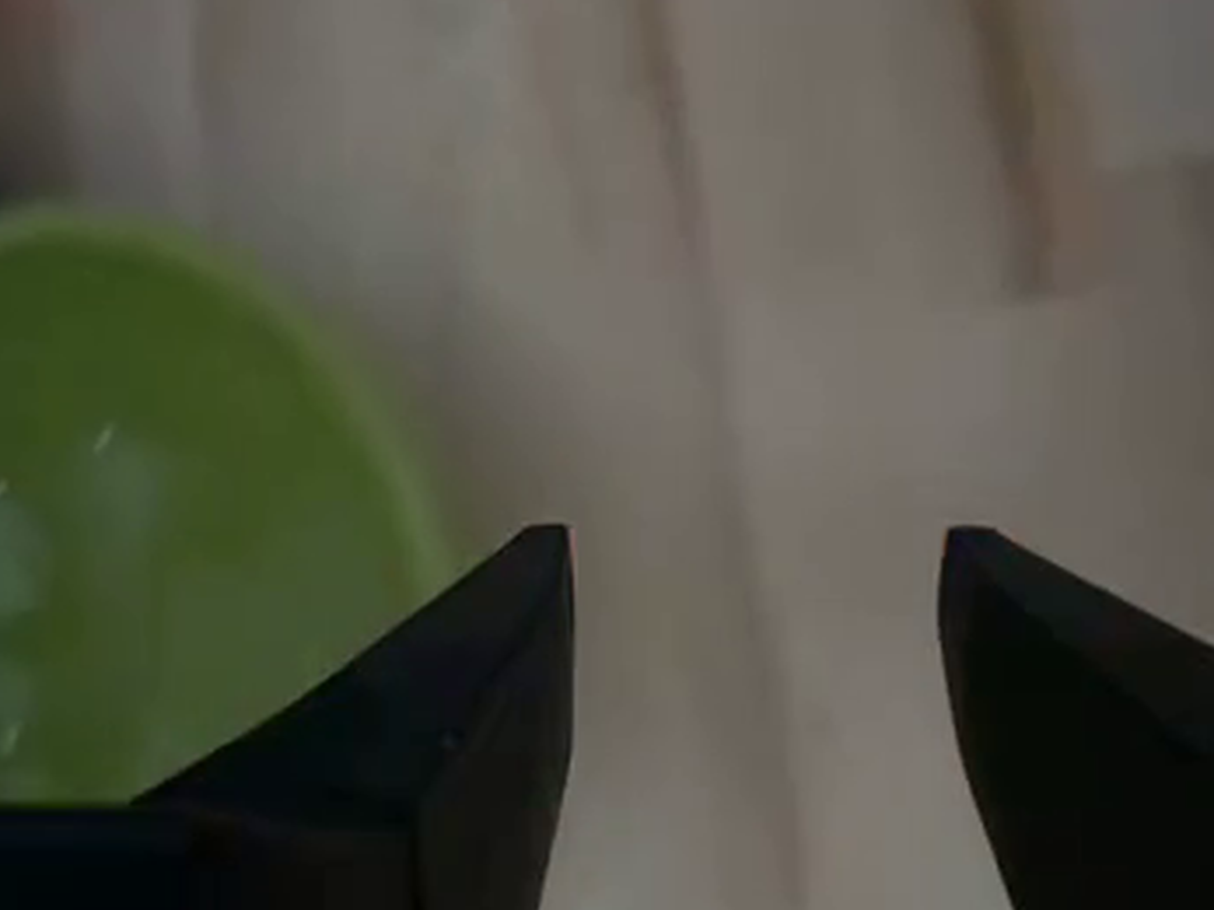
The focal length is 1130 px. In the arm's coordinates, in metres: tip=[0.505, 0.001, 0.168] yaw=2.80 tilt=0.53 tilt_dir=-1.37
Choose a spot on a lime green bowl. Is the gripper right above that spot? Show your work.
Lime green bowl: at (78, 530)
Spot straight below the gripper: (891, 516)
Offset right in the picture ≈ -0.225 m
Offset up in the picture ≈ -0.007 m
Picture right, in the arm's axes = (cos(yaw), sin(yaw)) = (cos(2.80), sin(2.80)) = (-0.942, 0.335)
Picture up, in the arm's axes = (-sin(yaw), cos(yaw)) = (-0.335, -0.942)
Move = offset right × picture right + offset up × picture up = -0.225 × (-0.942, 0.335) + (-0.007) × (-0.335, -0.942) = (0.214, -0.069) m
New position = tip + move = (0.505, 0.001) + (0.214, -0.069) = (0.719, -0.068) m
Length of the move = √(0.214² + (-0.069)²) = 0.225 m
Lined up (within 0.02 m)? 0.225 ≥ 0.02, so no
